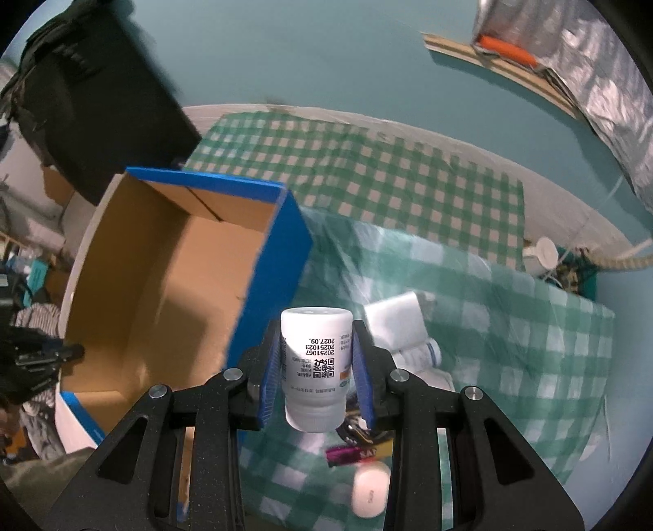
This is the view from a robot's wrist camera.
<question>Could you estimate how far the white pill bottle at (315, 368) is from the camera? In centimeters, please.</question>
<answer>9.7</answer>
<question>Which of point (400, 191) and the box at (269, 266) is the camera farther from?</question>
<answer>point (400, 191)</answer>
<question>Give me the depth of the pink packet at (347, 454). In centimeters, please.</question>
<answer>19.3</answer>
<question>Could you tell me how far apart the box at (269, 266) and the white pill bottle at (315, 368) really are? In centimeters, please.</question>
<answer>9.5</answer>
